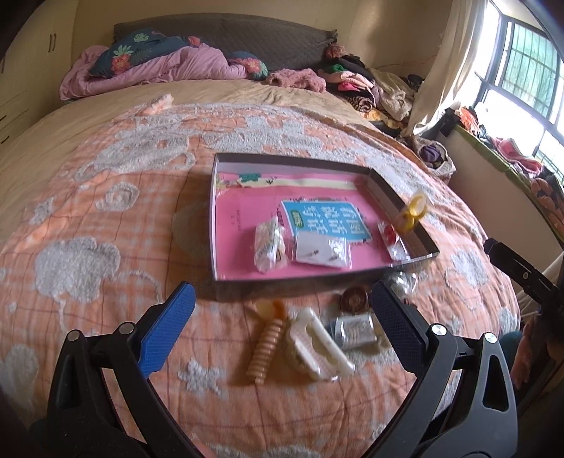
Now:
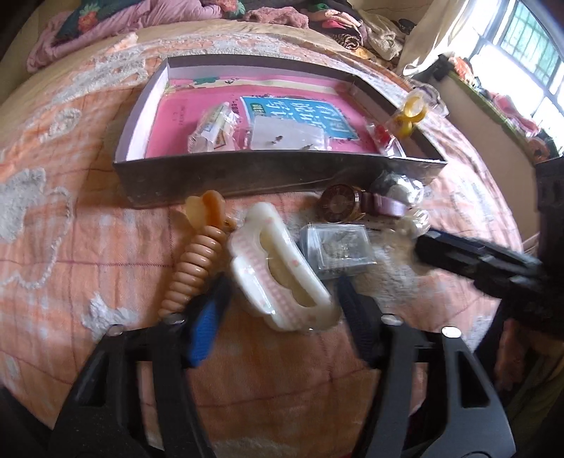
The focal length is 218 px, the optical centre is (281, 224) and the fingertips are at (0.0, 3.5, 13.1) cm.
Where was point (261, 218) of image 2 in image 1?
[308, 318]
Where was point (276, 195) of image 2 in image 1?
[314, 294]
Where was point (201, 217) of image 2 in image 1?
[271, 314]
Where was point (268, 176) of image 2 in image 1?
[310, 285]
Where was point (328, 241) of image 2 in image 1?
[347, 328]
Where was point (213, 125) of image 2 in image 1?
[273, 246]
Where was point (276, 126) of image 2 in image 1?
[314, 241]
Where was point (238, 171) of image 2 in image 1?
[292, 283]
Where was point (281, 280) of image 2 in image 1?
[319, 351]
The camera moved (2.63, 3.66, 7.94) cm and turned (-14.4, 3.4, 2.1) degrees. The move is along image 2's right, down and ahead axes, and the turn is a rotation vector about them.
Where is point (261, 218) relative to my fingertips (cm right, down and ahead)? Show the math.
Same point in image 1: (308, 318)
Lens distortion: too large to triangulate
Depth by eye ≈ 11.4 cm
Right of the camera = (x − centre x) × depth / focal length = (261 − 281) × 11.4 / 218 = -1.0 cm
Down from the camera = (y − centre y) × depth / focal length = (218 − 224) × 11.4 / 218 = -0.3 cm
From the fingertips = (right, down, depth) − fingertips = (-1.0, -0.3, 11.4) − (0.0, 3.5, 13.1) = (-1.0, -3.8, -1.7) cm
Between the fingers? no
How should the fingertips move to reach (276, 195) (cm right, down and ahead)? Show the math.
Same point in image 1: (314, 294)
Lens distortion: too large to triangulate
Depth by eye ≈ 15.2 cm
Right of the camera = (x − centre x) × depth / focal length = (276 − 281) × 15.2 / 218 = -0.3 cm
Down from the camera = (y − centre y) × depth / focal length = (195 − 224) × 15.2 / 218 = -2.0 cm
From the fingertips = (right, down, depth) − fingertips = (-0.3, -2.0, 15.2) − (0.0, 3.5, 13.1) = (-0.3, -5.5, 2.1) cm
Between the fingers? no
